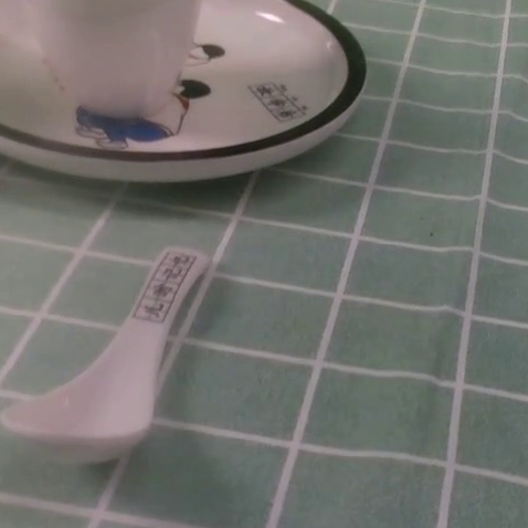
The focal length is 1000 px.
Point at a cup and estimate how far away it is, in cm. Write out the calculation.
Position in the image: (116, 39)
Opposite edges: (43, 57), (187, 57)
Size in pixels = 187 - 43 = 144 px
Real size ≈ 6.0 cm
Distance = focal length · real size / size in pixels = 1000 · 6.0 / 144 = 41.7 cm
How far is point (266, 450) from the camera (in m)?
0.307
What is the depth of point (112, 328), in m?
0.341
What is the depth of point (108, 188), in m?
0.403
